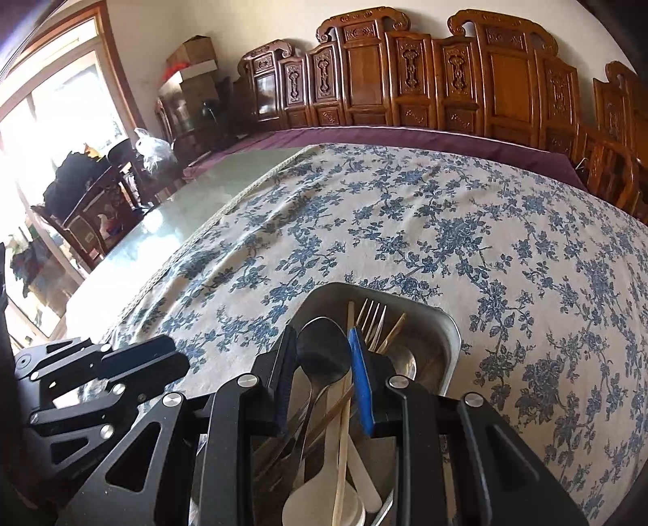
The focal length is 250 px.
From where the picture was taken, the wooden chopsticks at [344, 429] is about 14.7 cm away.
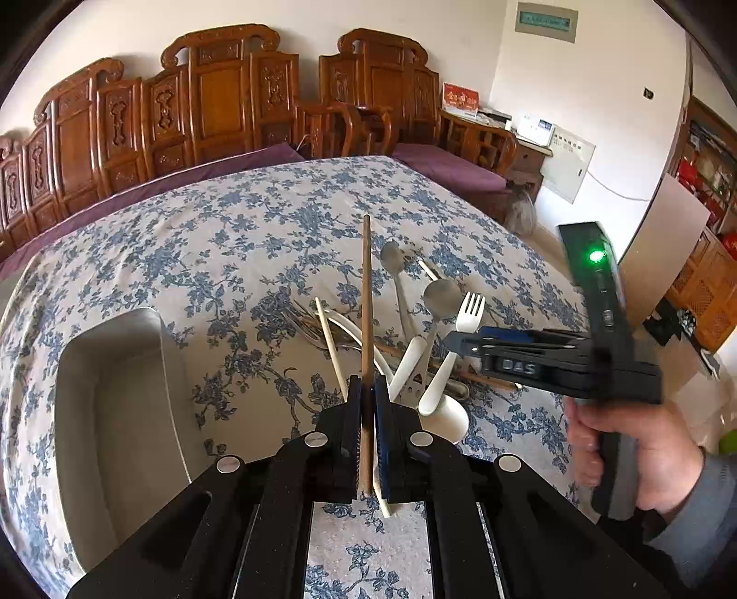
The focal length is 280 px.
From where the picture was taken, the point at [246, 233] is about 35.9 cm away.
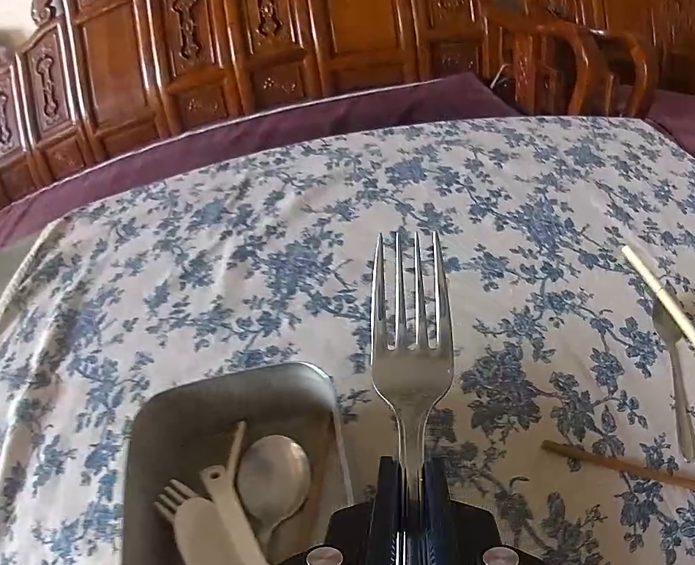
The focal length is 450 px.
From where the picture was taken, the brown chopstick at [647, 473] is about 20.3 cm away.
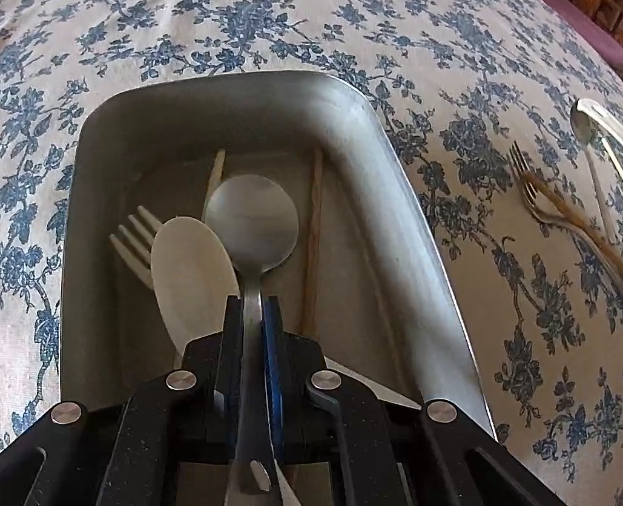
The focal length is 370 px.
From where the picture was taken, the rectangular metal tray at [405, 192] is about 13.2 cm away.
